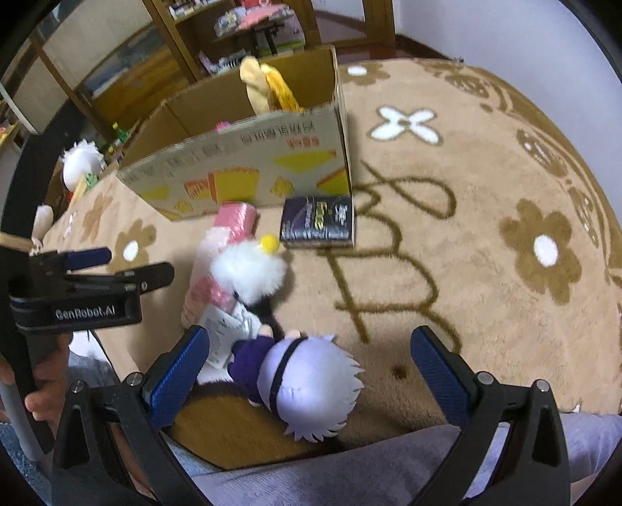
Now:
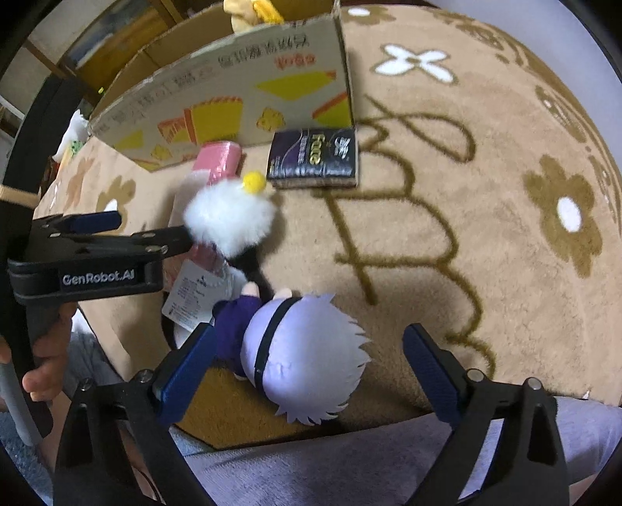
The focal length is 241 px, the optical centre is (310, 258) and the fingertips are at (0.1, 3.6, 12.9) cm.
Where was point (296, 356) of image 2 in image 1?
[304, 381]
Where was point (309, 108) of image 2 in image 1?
[314, 179]
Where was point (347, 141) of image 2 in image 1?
[345, 209]
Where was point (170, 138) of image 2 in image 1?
[193, 195]
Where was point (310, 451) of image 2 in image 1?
[314, 463]
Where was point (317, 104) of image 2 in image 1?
[321, 176]
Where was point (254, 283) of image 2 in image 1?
[268, 326]
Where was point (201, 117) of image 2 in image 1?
[223, 181]
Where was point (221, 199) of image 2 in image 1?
[244, 257]
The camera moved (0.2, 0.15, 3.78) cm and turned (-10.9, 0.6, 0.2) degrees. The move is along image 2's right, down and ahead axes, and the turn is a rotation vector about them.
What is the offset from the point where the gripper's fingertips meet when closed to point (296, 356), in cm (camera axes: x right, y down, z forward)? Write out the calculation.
In image 1: (304, 381)
Lens distortion: too large to triangulate
Depth by eye ~ 11.1 cm
Right of the camera ~ -0.7 cm
Down from the camera ~ 4.8 cm
Offset = (right, down, depth) - fingertips = (-0.7, 4.8, 11.1) - (0.1, 3.6, 12.9) = (-0.8, 1.2, -1.8) cm
If I closed now, would that point be between the fingertips? yes
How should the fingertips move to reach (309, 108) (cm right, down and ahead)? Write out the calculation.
In image 1: (314, 179)
Lens distortion: too large to triangulate
Depth by eye ~ 15.2 cm
Right of the camera ~ -0.1 cm
Down from the camera ~ -11.0 cm
Offset = (right, down, depth) - fingertips = (-0.1, -11.0, 15.2) - (0.1, 3.6, 12.9) = (-0.2, -14.6, 2.3) cm
If I closed now, would that point be between the fingertips? no
